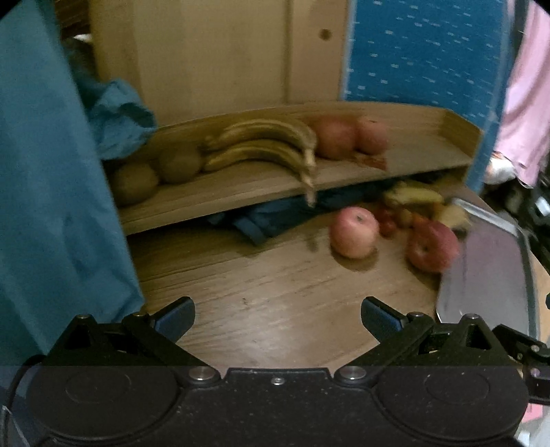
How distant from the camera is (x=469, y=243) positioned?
34.1 cm

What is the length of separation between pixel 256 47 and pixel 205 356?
1.248 ft

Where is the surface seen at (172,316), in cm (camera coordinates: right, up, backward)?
(-4.8, -3.6, -10.7)

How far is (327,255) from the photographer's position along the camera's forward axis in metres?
0.33

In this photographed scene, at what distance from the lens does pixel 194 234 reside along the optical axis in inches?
13.63

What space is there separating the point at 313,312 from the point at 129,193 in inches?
9.95

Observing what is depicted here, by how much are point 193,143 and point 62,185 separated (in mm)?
173

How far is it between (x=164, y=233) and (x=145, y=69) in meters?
0.23

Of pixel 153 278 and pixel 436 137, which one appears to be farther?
pixel 436 137

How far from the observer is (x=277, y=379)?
0.06 m

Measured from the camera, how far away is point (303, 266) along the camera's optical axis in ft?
1.03

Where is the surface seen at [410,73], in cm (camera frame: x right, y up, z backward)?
(25.4, 31.2, -36.8)

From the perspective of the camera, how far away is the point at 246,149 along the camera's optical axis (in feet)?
1.07

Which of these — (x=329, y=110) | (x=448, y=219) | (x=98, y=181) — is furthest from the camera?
(x=329, y=110)

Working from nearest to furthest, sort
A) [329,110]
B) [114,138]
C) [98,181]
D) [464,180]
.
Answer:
[98,181]
[114,138]
[329,110]
[464,180]

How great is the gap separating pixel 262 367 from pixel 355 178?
0.868 feet

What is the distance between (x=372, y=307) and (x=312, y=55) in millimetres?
347

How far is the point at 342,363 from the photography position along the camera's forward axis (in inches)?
9.01

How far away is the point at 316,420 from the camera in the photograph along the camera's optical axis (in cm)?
4.4

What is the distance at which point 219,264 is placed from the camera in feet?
1.03

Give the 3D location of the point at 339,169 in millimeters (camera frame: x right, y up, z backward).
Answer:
(86, 95, -345)

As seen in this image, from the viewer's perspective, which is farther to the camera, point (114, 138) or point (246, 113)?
point (246, 113)

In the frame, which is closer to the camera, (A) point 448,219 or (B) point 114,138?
(B) point 114,138
